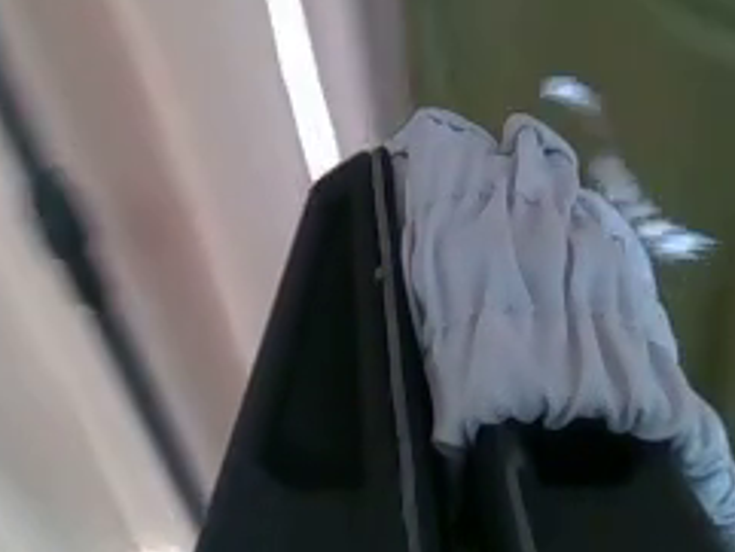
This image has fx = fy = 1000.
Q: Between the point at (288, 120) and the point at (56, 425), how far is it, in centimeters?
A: approx. 47.2 centimeters
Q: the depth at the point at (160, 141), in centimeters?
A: approx. 76.7 centimeters
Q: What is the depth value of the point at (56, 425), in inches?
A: approx. 40.2 inches
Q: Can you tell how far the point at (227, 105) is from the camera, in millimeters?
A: approx. 730 millimeters
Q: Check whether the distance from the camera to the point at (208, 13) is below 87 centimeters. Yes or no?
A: yes
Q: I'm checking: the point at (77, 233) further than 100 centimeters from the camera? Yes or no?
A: no
